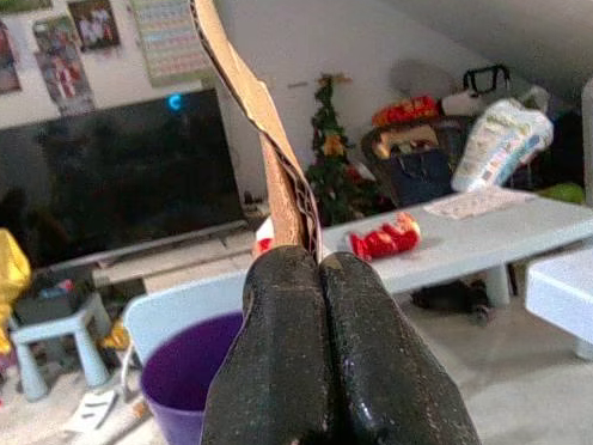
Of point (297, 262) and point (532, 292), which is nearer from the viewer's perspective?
point (297, 262)

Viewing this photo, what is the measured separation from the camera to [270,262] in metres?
0.09

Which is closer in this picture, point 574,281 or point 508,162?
point 574,281

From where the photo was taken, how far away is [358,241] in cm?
124.0

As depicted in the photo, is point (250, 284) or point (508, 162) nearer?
point (250, 284)

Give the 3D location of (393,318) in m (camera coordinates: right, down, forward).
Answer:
(0.014, 0.014, 0.070)

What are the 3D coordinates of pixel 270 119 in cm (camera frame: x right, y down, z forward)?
(-0.6, -2.2, 10.4)

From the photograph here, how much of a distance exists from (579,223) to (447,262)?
37.4cm

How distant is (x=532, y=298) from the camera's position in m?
0.47

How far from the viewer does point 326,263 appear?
92 millimetres

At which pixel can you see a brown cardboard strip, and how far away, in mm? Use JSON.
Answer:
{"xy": [257, 121], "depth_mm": 101}

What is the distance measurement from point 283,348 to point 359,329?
0.45 inches

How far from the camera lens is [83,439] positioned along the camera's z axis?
143.9 centimetres

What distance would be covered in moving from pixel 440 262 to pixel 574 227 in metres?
0.37

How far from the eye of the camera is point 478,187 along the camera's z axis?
5.619ft

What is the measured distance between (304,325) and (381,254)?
1.19m

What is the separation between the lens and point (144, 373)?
2.320ft

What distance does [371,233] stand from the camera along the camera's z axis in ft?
4.07
